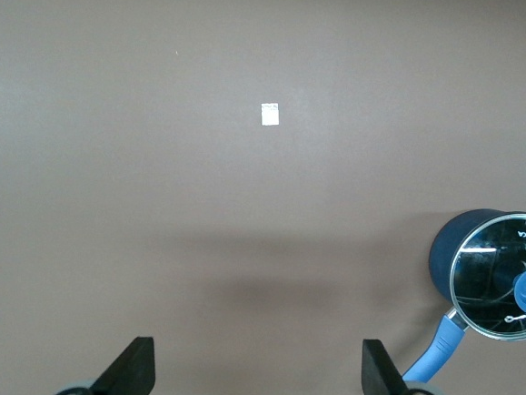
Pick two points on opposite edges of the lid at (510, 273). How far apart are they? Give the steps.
True size ≈ 17.2 cm
Edges: (510, 213), (510, 339)
Size in the image = 339 − 213 = 126 px
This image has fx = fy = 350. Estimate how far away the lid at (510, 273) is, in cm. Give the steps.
Depth = focal length × true size / size in the image = 350 × 17.2 / 126 = 47.8 cm
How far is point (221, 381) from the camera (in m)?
0.572
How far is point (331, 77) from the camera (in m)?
0.511
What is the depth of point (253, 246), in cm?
54.3
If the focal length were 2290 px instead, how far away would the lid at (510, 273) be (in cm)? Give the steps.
Depth = focal length × true size / size in the image = 2290 × 17.2 / 126 = 312.6 cm
